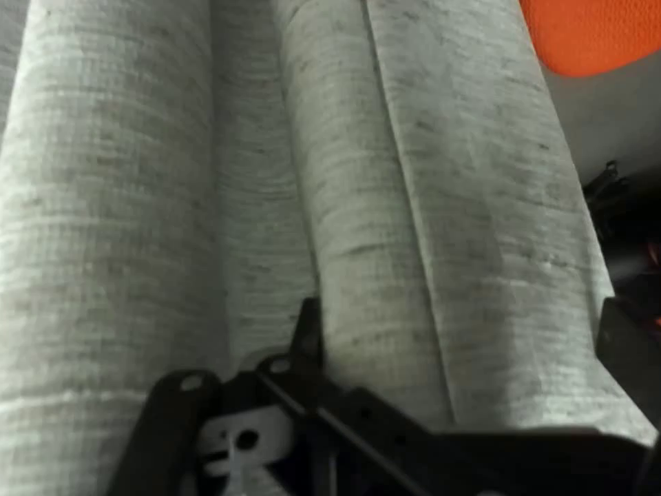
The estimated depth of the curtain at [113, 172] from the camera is 5.2 inches.
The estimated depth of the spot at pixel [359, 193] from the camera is 6.0 inches.
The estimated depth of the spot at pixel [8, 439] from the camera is 4.2 inches.
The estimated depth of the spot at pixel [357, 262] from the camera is 5.7 inches.
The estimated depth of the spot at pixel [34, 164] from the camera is 5.2 inches.
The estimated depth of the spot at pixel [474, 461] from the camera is 3.0 inches.
